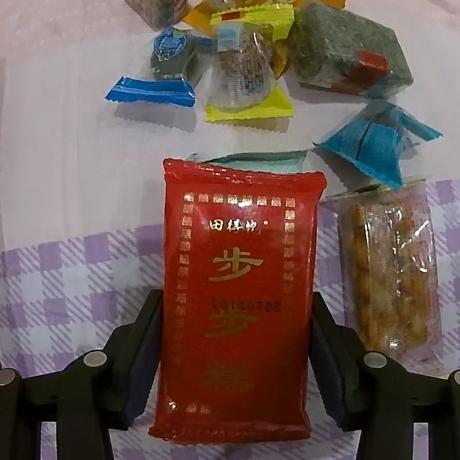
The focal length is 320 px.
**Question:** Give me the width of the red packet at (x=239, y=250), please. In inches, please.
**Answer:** Something like 1.8 in.

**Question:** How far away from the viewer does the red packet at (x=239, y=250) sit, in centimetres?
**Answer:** Roughly 9.5 cm from the viewpoint.

